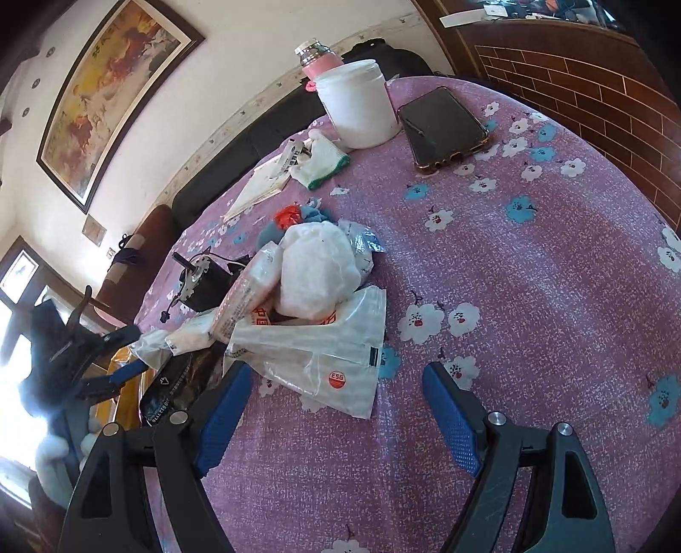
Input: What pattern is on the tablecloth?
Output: White and blue flowers
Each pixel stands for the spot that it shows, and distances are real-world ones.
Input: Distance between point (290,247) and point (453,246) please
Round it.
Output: I get 4 inches.
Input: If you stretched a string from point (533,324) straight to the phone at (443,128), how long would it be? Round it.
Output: Approximately 8 inches.
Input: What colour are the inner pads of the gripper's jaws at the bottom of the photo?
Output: The inner pads are blue.
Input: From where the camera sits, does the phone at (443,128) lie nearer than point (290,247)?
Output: No.
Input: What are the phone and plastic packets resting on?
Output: A table covered with a purple cloth
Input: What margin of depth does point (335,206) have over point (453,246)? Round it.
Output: Roughly 4 inches.
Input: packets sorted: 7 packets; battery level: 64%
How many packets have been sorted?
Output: 7 packets have been sorted.
